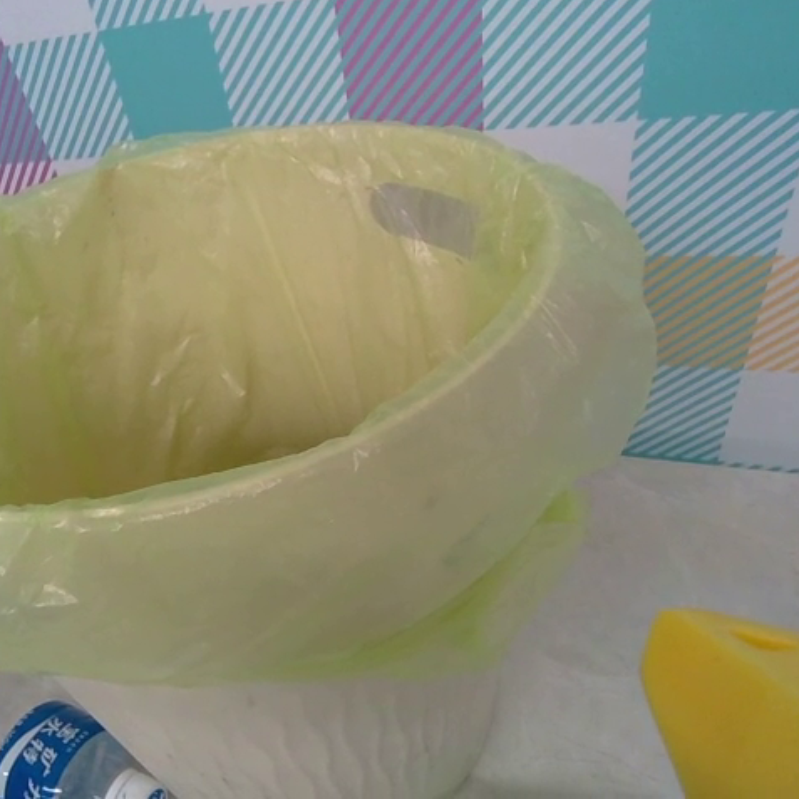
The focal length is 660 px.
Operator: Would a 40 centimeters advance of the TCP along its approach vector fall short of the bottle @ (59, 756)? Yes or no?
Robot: no
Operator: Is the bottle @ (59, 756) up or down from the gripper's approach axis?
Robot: Go down.
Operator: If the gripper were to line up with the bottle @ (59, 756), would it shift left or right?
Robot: Looks like left.
